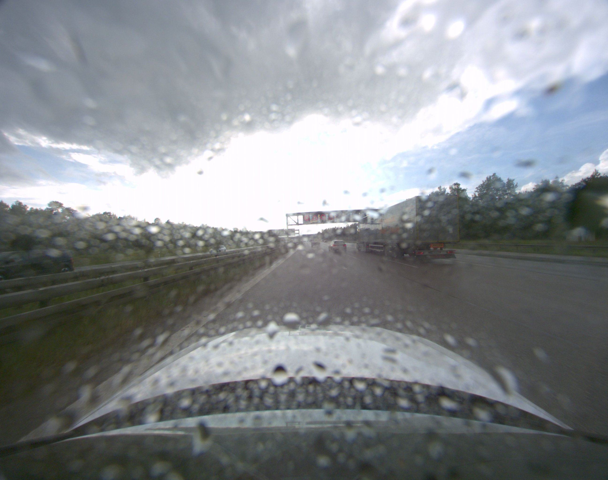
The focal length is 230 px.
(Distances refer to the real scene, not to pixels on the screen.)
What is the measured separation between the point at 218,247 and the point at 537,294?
4310 cm

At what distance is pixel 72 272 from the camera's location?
19.1 feet

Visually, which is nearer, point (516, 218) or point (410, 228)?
point (410, 228)

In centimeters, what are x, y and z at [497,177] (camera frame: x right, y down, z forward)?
(3574, -1142, 4304)

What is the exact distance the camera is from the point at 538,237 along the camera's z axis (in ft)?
102

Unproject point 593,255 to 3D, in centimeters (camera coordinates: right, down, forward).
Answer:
(1981, 116, 1580)

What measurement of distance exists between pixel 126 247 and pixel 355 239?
221 feet

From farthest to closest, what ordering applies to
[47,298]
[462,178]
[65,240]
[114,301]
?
1. [65,240]
2. [462,178]
3. [114,301]
4. [47,298]

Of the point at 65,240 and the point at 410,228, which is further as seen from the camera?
the point at 65,240

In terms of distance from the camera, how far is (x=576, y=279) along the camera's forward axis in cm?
757

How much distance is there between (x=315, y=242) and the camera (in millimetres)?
49464

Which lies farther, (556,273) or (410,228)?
(410,228)

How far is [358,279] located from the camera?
8421 millimetres

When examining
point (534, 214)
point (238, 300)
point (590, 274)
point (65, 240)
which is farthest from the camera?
point (65, 240)

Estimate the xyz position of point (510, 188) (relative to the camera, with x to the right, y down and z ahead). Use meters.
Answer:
(35.66, -8.80, 40.13)

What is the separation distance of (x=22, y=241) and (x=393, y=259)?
57.8 meters

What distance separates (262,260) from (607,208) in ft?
115

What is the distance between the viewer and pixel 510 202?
1600 inches

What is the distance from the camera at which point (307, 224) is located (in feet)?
176

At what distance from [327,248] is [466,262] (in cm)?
1479

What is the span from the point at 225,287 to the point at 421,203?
10.9m

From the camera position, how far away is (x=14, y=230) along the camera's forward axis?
35812 millimetres

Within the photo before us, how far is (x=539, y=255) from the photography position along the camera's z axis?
16844 millimetres
